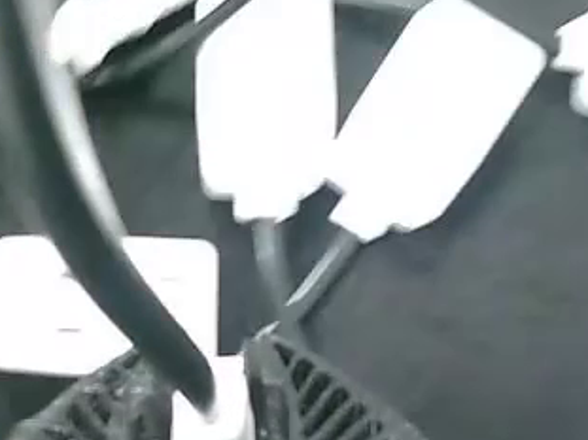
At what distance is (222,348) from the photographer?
205 mm

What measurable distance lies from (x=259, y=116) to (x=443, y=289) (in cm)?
6.2

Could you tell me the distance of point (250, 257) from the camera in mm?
211

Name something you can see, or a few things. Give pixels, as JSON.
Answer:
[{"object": "black cord", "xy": [142, 314]}]

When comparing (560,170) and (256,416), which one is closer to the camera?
(256,416)

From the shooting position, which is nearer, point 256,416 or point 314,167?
point 256,416

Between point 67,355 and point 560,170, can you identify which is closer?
point 67,355

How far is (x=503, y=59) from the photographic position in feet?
0.67

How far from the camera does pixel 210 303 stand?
195mm

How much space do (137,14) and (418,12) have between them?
67mm

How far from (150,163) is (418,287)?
0.242 ft

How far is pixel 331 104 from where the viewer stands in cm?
20.3

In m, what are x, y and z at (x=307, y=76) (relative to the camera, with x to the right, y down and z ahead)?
(0.003, -0.034, 0.202)

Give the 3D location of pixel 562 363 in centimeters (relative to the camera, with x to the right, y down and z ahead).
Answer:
(6.6, 3.5, 21.1)

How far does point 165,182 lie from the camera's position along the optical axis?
0.21 m

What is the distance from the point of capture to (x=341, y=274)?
0.21 m

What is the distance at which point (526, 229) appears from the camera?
0.716 ft

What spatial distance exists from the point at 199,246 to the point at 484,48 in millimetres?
81
